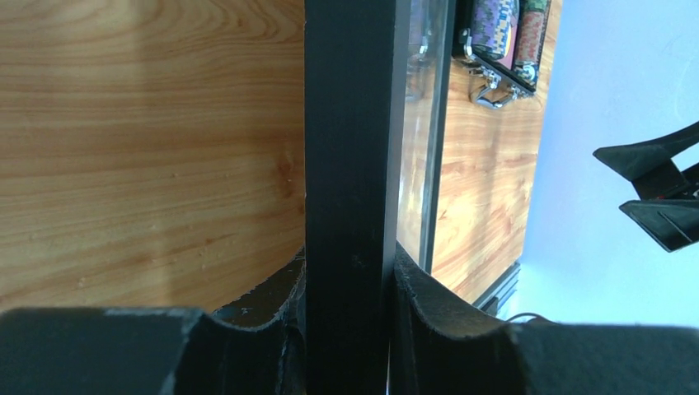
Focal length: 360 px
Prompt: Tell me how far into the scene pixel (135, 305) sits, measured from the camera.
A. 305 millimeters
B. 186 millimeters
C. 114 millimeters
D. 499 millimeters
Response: B

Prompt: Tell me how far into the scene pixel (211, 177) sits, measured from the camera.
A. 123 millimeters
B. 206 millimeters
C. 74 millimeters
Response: B

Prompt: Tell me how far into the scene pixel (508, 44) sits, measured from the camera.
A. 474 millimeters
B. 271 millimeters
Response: A

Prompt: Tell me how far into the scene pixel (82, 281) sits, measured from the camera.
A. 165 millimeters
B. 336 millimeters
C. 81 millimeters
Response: A

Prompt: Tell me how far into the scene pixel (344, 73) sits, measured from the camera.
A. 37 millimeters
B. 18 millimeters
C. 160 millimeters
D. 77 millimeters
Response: D

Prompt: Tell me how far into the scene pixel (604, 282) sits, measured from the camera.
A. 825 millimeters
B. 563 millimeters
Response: A

